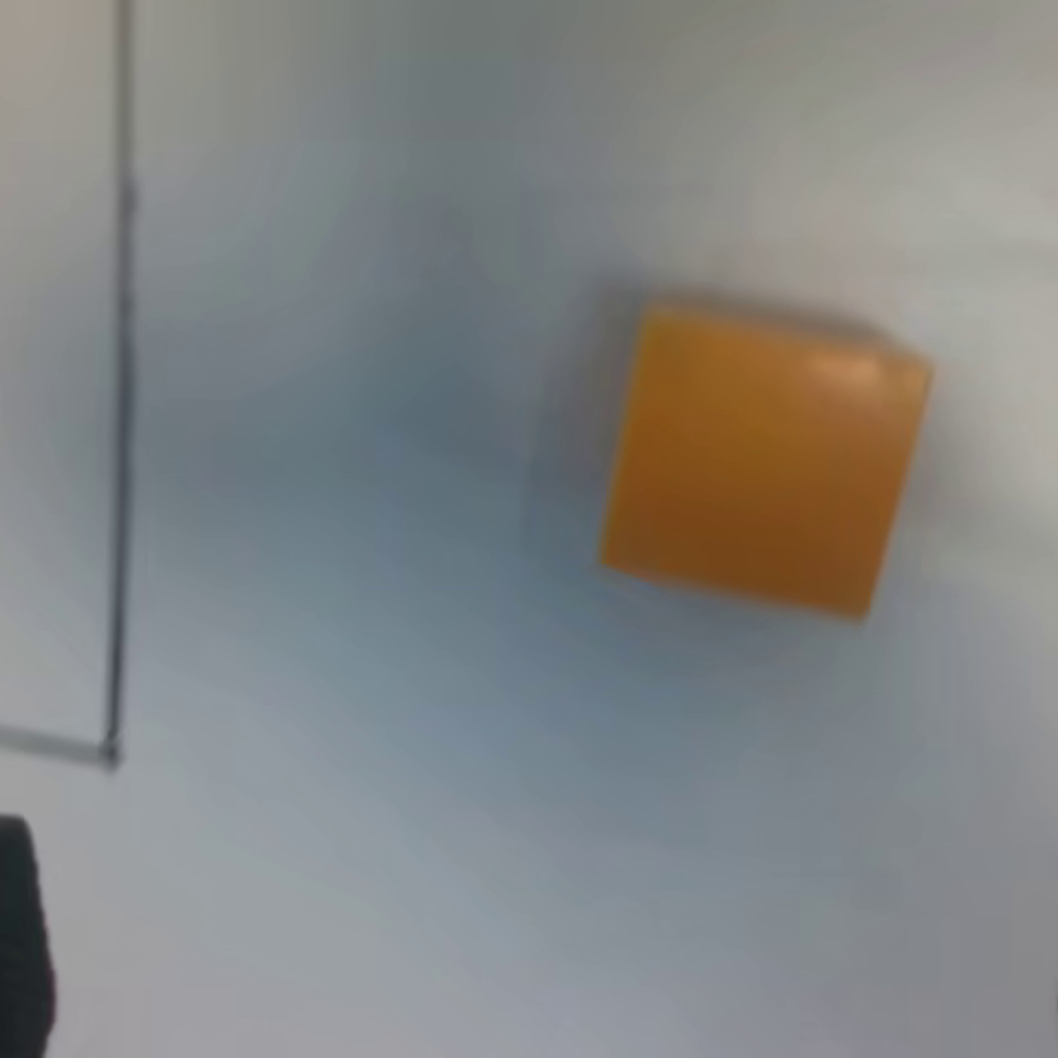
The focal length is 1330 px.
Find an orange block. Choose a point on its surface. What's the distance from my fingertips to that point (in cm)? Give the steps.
Where the fingertips would meet: at (566, 863), depth ≈ 12.4 cm
Orange block: at (770, 435), depth ≈ 19.5 cm
Forward = object depth - fingertip depth = 19.5 - 12.4 = 7.1 cm
Right of the fingertips ≈ 3.2 cm
Down from the fingertips ≈ -4.5 cm
Total distance = sqrt(forward^2 + right^2 + down^2) = sqrt(7.1^2 + 3.2^2 + (-4.5)^2) = 9.0 cm
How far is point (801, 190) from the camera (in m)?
0.22
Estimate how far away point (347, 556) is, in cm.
24.7
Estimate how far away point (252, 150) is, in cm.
23.0
